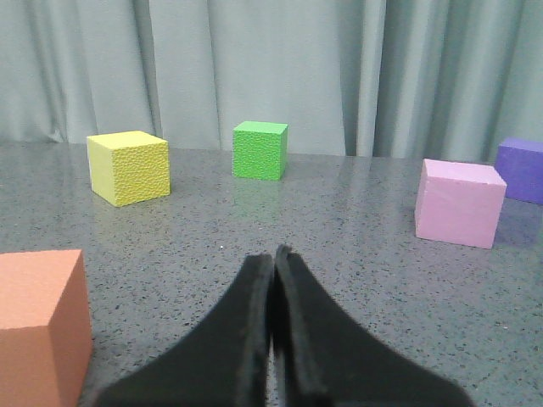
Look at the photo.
Q1. depth from camera for the surface at (398, 284)
Roughly is fine.
A1. About 30 centimeters.

Q2. depth from camera for the surface at (425, 297)
Roughly is fine.
A2. About 29 centimeters.

Q3. depth from camera for the surface at (403, 220)
Roughly is fine.
A3. About 42 centimeters.

Q4. depth from camera for the surface at (391, 337)
Roughly is fine.
A4. About 25 centimeters.

Q5. depth from camera for the surface at (243, 132)
Roughly is fine.
A5. About 50 centimeters.

Q6. depth from camera for the surface at (271, 215)
Roughly is fine.
A6. About 41 centimeters.

